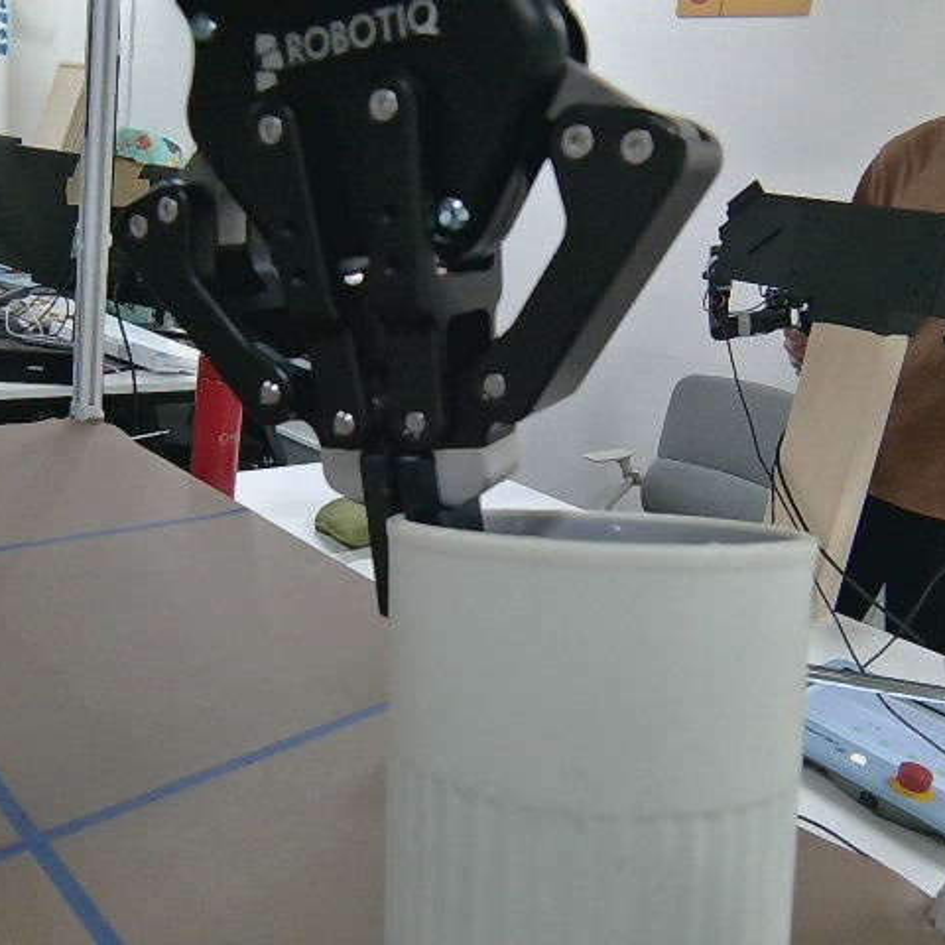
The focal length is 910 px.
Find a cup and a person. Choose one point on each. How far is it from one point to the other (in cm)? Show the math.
Cup: pixel (589, 729), depth ~ 16.4 cm
Person: pixel (940, 467), depth ~ 144.6 cm
Difference in the image plane ~ 73.4 cm
Depth difference = 144.6 - 16.4 = 128.2 cm
Total distance = sqrt(difference in the image plane**2 + depth difference**2) = sqrt(73.4**2 + 128.2**2) = 147.7 cm
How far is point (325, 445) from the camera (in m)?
0.204
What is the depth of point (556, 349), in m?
0.175
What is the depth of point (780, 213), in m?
1.198
